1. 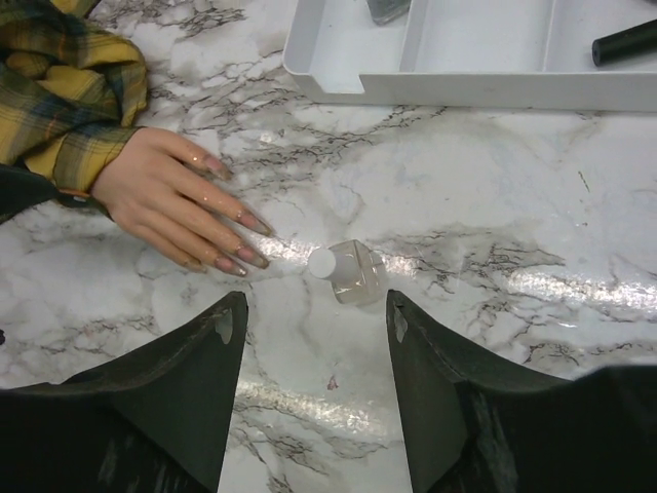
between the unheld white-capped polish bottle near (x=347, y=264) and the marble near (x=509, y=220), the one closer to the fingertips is the unheld white-capped polish bottle.
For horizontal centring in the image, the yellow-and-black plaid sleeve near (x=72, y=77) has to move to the right.
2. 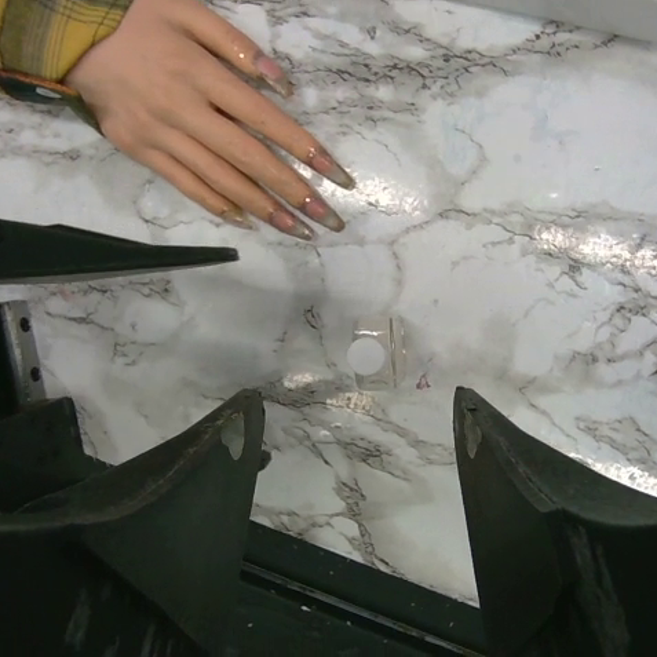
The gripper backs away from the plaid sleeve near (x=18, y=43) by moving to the right.
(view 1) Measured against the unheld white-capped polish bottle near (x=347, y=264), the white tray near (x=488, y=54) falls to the right in the image.
